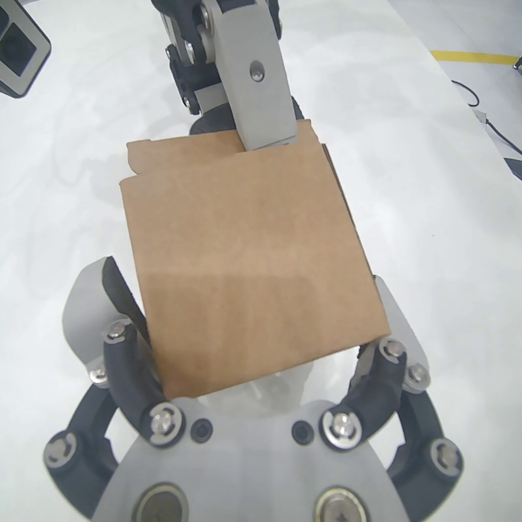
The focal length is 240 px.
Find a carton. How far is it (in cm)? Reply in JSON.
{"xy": [246, 256], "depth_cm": 8.4}
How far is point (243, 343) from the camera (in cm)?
8.2
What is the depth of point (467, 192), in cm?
20.5
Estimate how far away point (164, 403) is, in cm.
6.3
